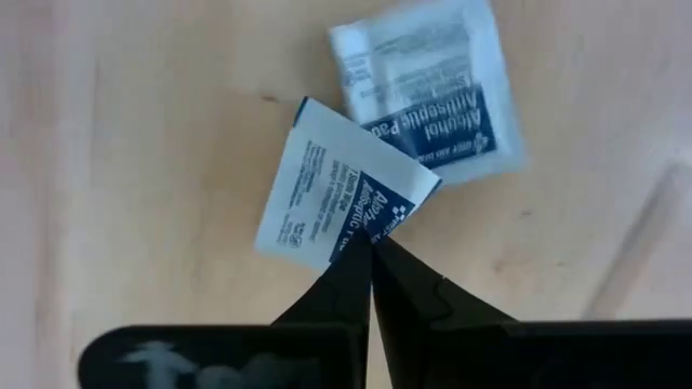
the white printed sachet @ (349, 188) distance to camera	10.3 cm
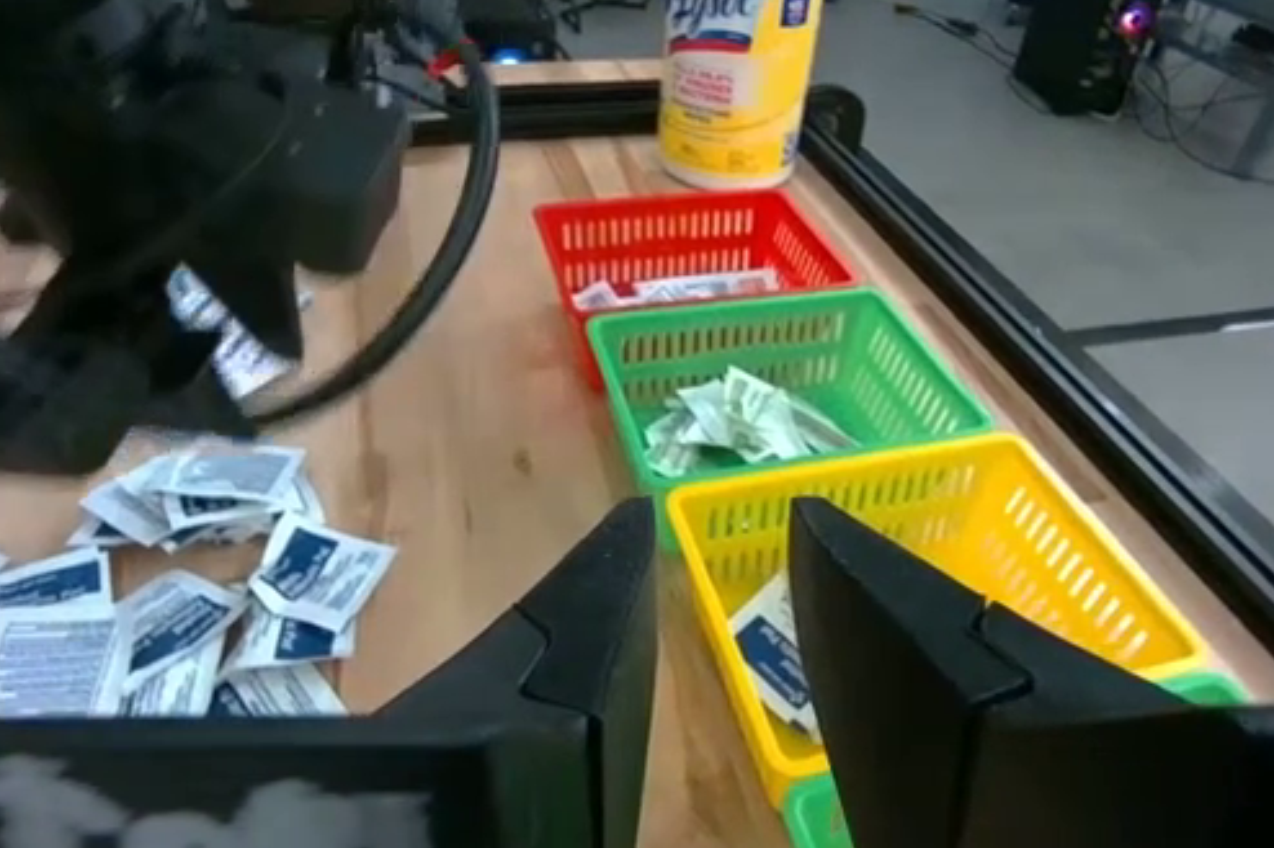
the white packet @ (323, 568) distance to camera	33.4 cm
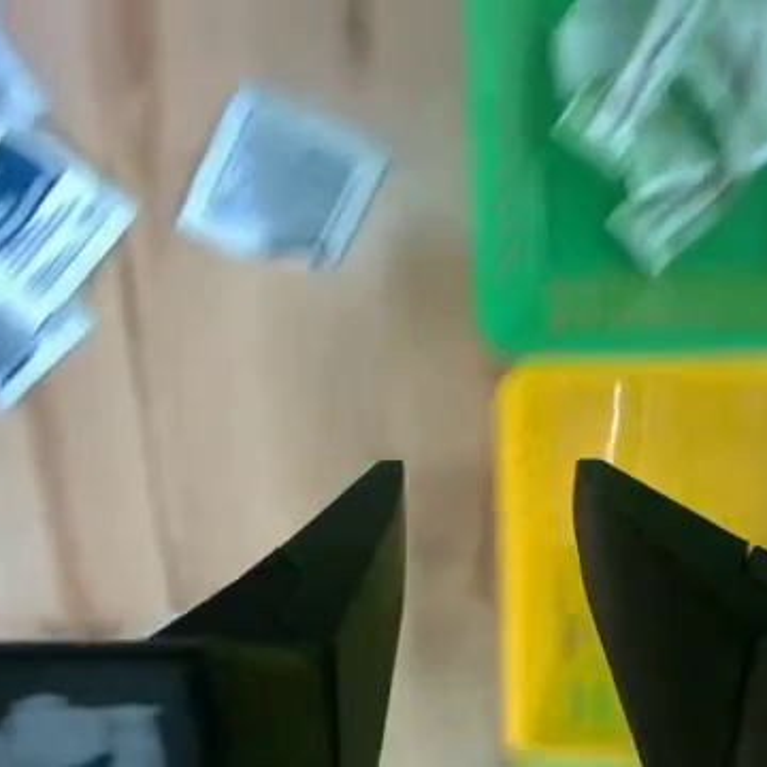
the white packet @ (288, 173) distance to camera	20.9 cm
